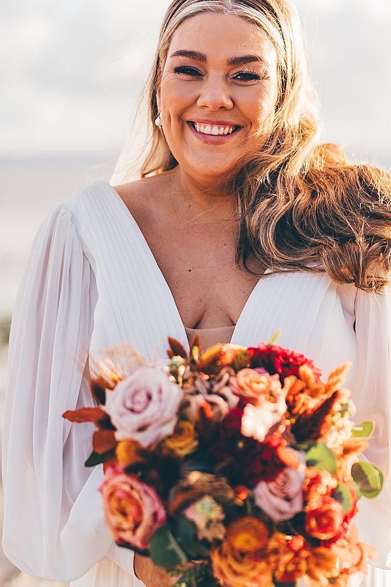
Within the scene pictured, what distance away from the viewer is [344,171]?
9.65 ft

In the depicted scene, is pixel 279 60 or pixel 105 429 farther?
pixel 279 60

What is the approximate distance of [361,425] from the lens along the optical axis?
2242 millimetres

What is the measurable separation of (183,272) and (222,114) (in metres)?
0.47

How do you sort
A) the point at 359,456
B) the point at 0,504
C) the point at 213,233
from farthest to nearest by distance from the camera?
the point at 0,504
the point at 213,233
the point at 359,456

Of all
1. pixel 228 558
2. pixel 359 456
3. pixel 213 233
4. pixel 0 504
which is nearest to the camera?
pixel 228 558

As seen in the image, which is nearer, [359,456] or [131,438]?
[131,438]

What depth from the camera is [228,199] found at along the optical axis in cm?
300

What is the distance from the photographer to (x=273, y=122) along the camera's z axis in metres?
2.83

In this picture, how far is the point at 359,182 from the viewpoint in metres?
2.87

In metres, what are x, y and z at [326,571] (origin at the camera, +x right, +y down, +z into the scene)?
(0.26, 0.55, 1.93)

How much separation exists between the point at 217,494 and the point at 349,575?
44 cm

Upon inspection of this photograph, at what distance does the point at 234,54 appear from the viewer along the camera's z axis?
8.96 ft

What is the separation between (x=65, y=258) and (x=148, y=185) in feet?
1.33

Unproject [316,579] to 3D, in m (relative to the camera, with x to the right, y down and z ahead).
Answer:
(0.24, 0.58, 1.95)

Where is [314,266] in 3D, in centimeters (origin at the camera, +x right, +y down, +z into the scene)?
(33, -7, 274)

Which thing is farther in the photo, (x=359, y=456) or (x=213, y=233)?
(x=213, y=233)

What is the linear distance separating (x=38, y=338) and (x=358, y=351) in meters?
0.91

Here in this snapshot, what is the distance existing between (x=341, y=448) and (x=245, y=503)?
0.31m

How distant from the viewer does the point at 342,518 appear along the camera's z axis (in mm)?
1931

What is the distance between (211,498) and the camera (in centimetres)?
184

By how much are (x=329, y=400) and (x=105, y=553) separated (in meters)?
0.90

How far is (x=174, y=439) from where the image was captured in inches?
74.1
